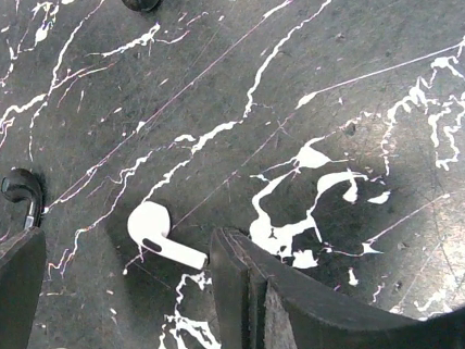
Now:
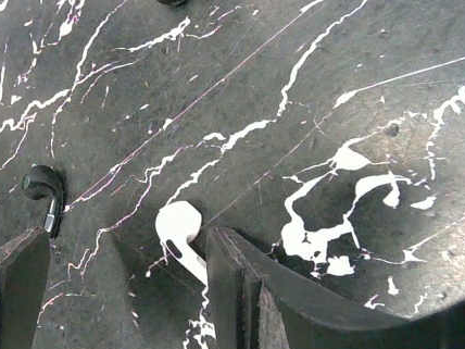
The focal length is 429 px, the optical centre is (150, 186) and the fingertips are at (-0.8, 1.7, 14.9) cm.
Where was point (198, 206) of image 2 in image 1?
[171, 205]
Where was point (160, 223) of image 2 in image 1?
[131, 223]
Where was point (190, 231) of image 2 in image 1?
[162, 229]
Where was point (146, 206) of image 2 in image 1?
[121, 206]
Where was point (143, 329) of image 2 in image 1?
[122, 325]
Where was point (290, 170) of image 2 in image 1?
[257, 169]
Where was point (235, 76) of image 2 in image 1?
[203, 80]
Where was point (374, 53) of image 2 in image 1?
[331, 57]
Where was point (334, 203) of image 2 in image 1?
[297, 200]
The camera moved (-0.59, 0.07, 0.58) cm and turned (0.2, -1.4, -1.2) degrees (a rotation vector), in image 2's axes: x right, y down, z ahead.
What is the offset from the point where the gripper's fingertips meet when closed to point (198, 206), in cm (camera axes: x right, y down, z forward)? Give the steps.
Same point in image 1: (171, 205)
Lens distortion: small
Corrected for the turn = (171, 205) rotated by (-0.2, 1.4, 1.2) degrees = (181, 207)
Disparity in x = 181 − 198 = -17 px
Pixels from centre = 181 − 150 = 31 px
Depth = (focal length × move right − pixels from centre × move ahead) / disparity = (429 × (-0.59) − 31 × 0.58) / (-17) = (-253.11 − 17.98) / (-17) = -271.09 / (-17) = 15.9 cm
Right of the camera = (x − centre x) × depth / focal length = (198 − 150) × 15.9 / 429 = 1.8 cm
Down from the camera = (y − centre y) × depth / focal length = (206 − 186) × 15.9 / 429 = 0.7 cm
Offset = (right, down, depth) − fingertips = (1.8, 0.7, 15.9) − (-0.8, 1.7, 14.9) = (2.6, -1.0, 1.0) cm
Between the fingers? maybe
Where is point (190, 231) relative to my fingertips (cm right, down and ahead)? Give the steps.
Same point in image 1: (162, 229)
Lens distortion: small
Corrected for the turn = (162, 229) rotated by (-0.2, 1.4, 1.2) degrees = (172, 231)
Disparity in x = 172 − 190 = -18 px
Pixels from centre = 172 − 150 = 22 px
Depth = (focal length × move right − pixels from centre × move ahead) / disparity = (429 × (-0.59) − 22 × 0.58) / (-18) = (-253.11 − 12.76) / (-18) = -265.87 / (-18) = 14.8 cm
Right of the camera = (x − centre x) × depth / focal length = (190 − 150) × 14.8 / 429 = 1.4 cm
Down from the camera = (y − centre y) × depth / focal length = (231 − 186) × 14.8 / 429 = 1.6 cm
Offset = (right, down, depth) − fingertips = (1.4, 1.6, 14.8) − (-0.8, 1.7, 14.9) = (2.2, -0.1, -0.1) cm
Between the fingers? maybe
